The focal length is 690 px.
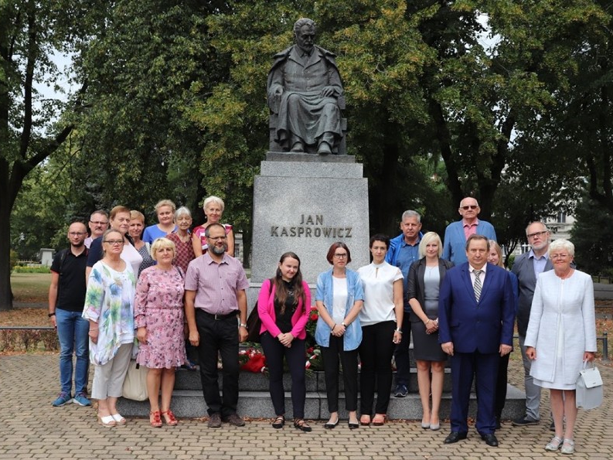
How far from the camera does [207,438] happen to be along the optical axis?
6.34 m

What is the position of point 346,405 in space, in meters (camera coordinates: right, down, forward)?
(0.40, 1.76, 6.92)

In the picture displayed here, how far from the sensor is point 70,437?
21.0 feet

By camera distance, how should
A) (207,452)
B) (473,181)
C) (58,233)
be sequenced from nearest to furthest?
(207,452) → (473,181) → (58,233)

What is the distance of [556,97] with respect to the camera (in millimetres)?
22098

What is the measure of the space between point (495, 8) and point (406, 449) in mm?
14985

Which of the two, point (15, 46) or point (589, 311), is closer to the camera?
point (589, 311)

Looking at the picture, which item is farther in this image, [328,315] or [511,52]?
[511,52]

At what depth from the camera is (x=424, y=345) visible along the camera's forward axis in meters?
6.81

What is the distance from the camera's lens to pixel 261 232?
348 inches

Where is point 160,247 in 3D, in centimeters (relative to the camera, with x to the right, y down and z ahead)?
(-144, 17, 680)

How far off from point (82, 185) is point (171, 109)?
6253 mm

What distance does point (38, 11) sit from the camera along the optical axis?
67.0 feet

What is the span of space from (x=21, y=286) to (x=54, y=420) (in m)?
27.8

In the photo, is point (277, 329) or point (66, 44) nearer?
point (277, 329)

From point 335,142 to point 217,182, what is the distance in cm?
947

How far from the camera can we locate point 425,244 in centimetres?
699

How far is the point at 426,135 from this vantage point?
877 inches

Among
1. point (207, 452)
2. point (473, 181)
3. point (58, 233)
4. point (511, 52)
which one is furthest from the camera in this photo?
point (58, 233)

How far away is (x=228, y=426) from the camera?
268 inches

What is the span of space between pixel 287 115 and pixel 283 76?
2.38 feet

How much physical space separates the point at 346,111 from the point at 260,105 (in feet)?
8.01

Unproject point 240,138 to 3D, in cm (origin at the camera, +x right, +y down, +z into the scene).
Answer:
(-181, -250, 1876)
